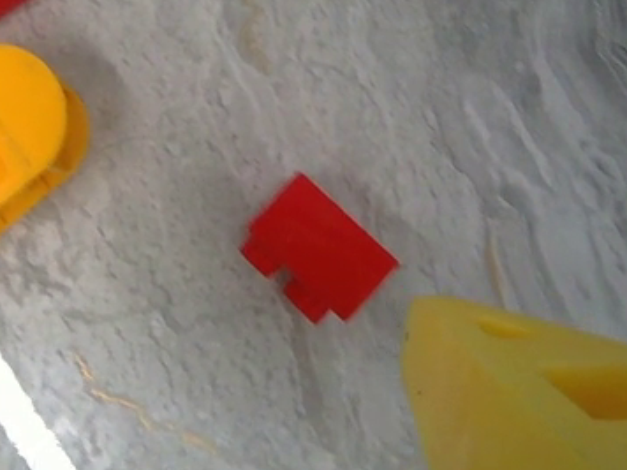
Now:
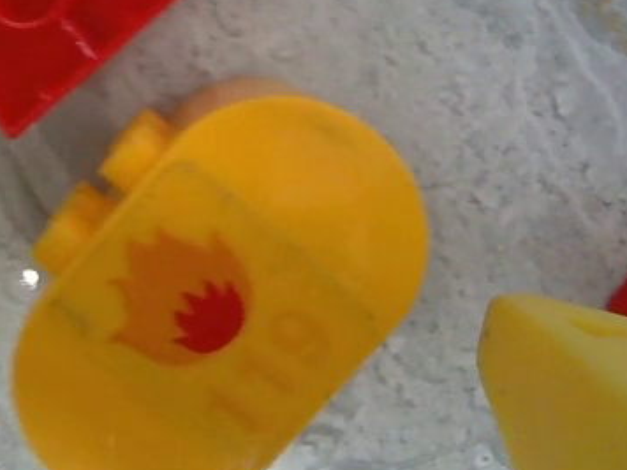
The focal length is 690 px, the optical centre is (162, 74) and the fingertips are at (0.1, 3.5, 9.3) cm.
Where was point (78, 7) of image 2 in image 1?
out of view
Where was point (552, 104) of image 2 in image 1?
[217, 97]
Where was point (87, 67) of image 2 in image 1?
out of view
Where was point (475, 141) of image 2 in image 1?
[170, 113]
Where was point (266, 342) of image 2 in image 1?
out of view
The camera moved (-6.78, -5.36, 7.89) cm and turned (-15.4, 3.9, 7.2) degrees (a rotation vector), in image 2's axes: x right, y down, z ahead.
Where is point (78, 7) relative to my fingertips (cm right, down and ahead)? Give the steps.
In image 1: out of view, so can't triangulate
Depth by eye ≈ 9.7 cm
Right of the camera = (x - centre x) × depth / focal length = (78 - 162) × 9.7 / 690 = -1.2 cm
Down from the camera = (y - centre y) × depth / focal length = (7 - 74) × 9.7 / 690 = -0.9 cm
From the fingertips = (right, down, depth) - fingertips = (-1.2, -0.9, 9.7) - (0.1, 3.5, 9.3) = (-1.3, -4.4, 0.4) cm
Between the fingers? no
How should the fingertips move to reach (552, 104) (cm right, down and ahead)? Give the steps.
In image 1: (217, 97)
Lens distortion: small
Without the rotation = (217, 97) rotated by (15.4, -3.9, -7.2) degrees = (161, -95)
Disparity in x = 161 - 552 = -391 px
Pixels from centre = 161 - 162 = -1 px
Depth = (focal length × move right - pixels from centre × move ahead) / disparity = (690 × (-6.78) - (-1) × 7.89) / (-391) = (-4678.2 - (-7.89)) / (-391) = -4670.31 / (-391) = 11.9 cm
Right of the camera = (x - centre x) × depth / focal length = (552 - 162) × 11.9 / 690 = 6.7 cm
Down from the camera = (y - centre y) × depth / focal length = (104 - 74) × 11.9 / 690 = 0.5 cm
From the fingertips = (right, down, depth) - fingertips = (6.7, 0.5, 11.9) - (0.1, 3.5, 9.3) = (6.6, -3.0, 2.6) cm
Between the fingers? no
